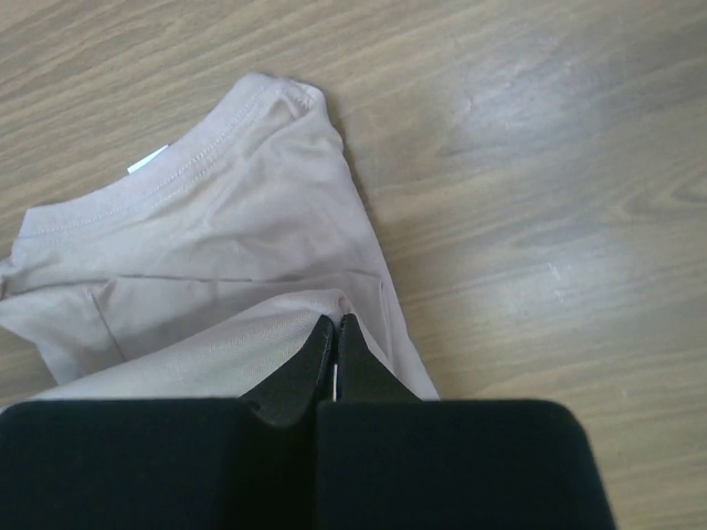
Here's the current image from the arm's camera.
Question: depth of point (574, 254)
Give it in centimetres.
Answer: 23.0 centimetres

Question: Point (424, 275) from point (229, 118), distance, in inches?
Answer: 5.4 inches

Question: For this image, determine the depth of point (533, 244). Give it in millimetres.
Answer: 232 millimetres

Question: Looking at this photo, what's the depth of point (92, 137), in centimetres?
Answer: 24.9 centimetres

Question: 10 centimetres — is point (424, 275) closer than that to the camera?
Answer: No

